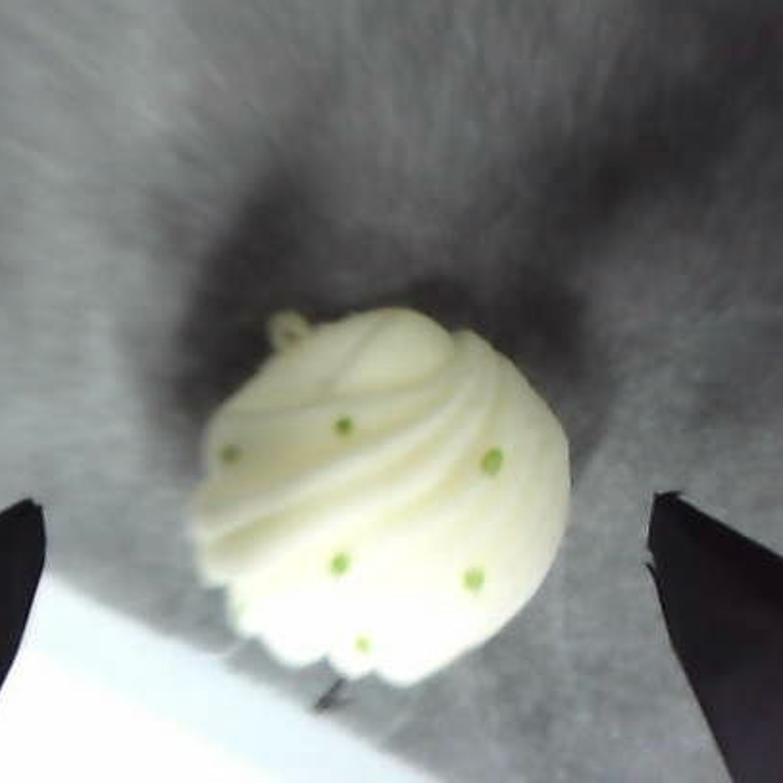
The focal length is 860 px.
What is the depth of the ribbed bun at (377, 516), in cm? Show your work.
Real span ~ 5.6 cm
Edge pixels: (345, 678), (418, 312)
Apparent span = sqrt((418 - 345)**2 + (678 - 312)**2) = 373 px
Depth = focal length * real span / apparent span = 860 * 5.6 / 373 = 12.9 cm
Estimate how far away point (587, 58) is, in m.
0.125
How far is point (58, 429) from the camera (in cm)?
14.8
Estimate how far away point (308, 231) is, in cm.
13.6
